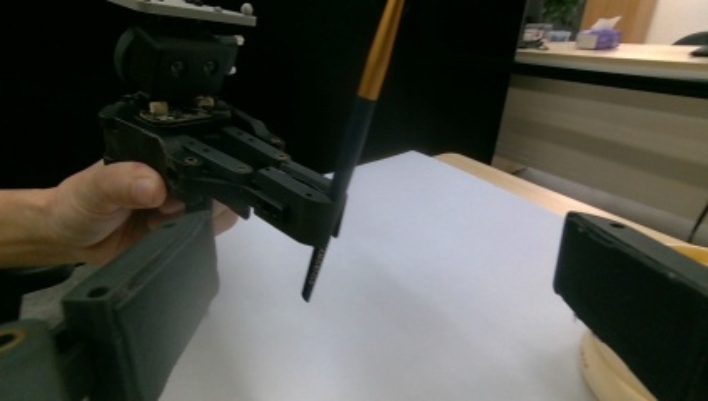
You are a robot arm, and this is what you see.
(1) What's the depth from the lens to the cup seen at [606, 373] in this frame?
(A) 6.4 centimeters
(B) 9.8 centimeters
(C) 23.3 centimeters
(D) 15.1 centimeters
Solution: C
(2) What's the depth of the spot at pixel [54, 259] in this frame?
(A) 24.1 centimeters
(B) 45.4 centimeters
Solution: A
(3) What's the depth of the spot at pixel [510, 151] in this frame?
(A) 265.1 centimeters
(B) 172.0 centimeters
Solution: B
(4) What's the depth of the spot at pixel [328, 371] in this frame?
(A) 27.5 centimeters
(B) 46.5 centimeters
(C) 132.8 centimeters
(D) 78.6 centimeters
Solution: A
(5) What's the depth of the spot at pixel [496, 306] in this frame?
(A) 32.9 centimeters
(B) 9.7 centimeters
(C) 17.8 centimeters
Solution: A
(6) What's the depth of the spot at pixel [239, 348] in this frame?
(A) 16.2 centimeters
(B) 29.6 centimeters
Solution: B
